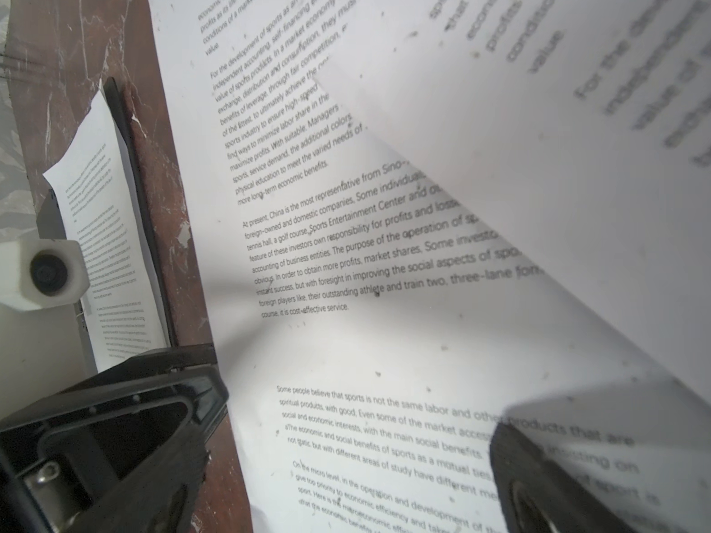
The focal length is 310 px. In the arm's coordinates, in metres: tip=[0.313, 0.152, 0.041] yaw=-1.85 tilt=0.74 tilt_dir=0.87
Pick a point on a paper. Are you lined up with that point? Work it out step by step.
Paper: pixel (89, 178)
Where the gripper would land if lowered vertically: (393, 391)
Gap right in the picture: about -0.331 m
Gap up in the picture: about 0.088 m
Picture right, in the arm's axes = (cos(yaw), sin(yaw)) = (cos(-1.85), sin(-1.85)) = (-0.276, -0.961)
Picture up, in the arm's axes = (-sin(yaw), cos(yaw)) = (0.961, -0.276)
Move = gap right * picture right + gap up * picture up = -0.331 * (-0.276, -0.961) + 0.088 * (0.961, -0.276) = (0.176, 0.294) m
New position = tip + move = (0.313, 0.152) + (0.176, 0.294) = (0.489, 0.446) m
Distance to move = sqrt(0.176^2 + 0.294^2) = 0.343 m
Lined up (within 0.02 m)? 0.343 >= 0.02, so no
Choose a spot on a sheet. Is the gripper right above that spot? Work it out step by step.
Sheet: pixel (592, 112)
Where the gripper would land if lowered vertically: (393, 391)
Gap right in the picture: about 0.050 m
Gap up in the picture: about 0.086 m
Picture right, in the arm's axes = (cos(yaw), sin(yaw)) = (cos(-1.85), sin(-1.85)) = (-0.276, -0.961)
Picture up, in the arm's axes = (-sin(yaw), cos(yaw)) = (0.961, -0.276)
Move = gap right * picture right + gap up * picture up = 0.050 * (-0.276, -0.961) + 0.086 * (0.961, -0.276) = (0.069, -0.072) m
New position = tip + move = (0.313, 0.152) + (0.069, -0.072) = (0.382, 0.080) m
Distance to move = sqrt(0.069^2 + (-0.072)^2) = 0.100 m
Lined up (within 0.02 m)? 0.100 >= 0.02, so no
